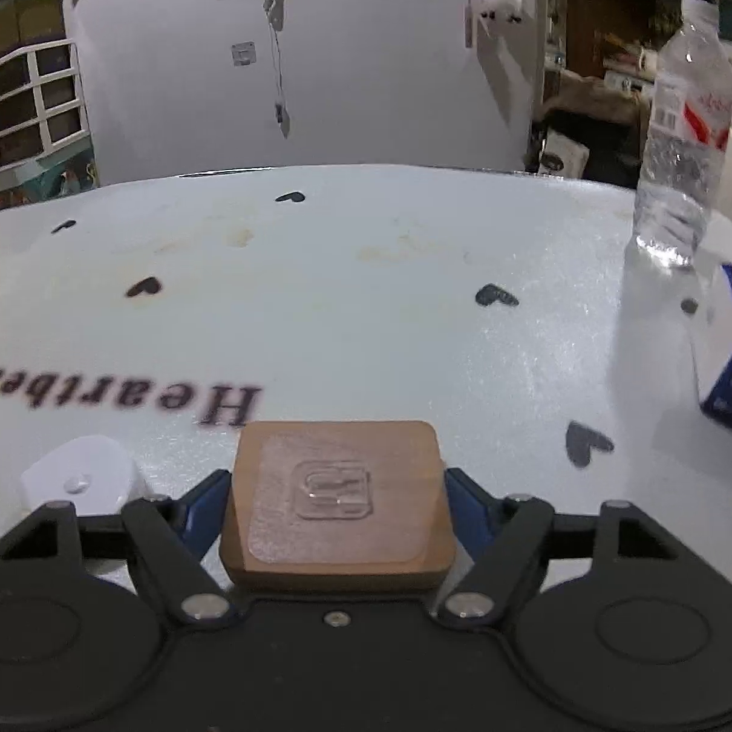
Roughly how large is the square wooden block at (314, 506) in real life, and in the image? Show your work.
Physical size: about 6.0 cm
Edges: (228, 506), (447, 506)
Apparent size = 447 - 228 = 219 px
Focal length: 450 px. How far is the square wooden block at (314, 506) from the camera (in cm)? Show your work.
Distance = focal length * physical size / apparent size = 450 * 6.0 / 219 = 12.3 cm
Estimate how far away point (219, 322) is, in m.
0.26
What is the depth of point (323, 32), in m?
0.80
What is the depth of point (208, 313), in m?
0.27
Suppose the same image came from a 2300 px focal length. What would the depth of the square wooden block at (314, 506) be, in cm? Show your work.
Distance = focal length * physical size / apparent size = 2300 * 6.0 / 219 = 63.0 cm
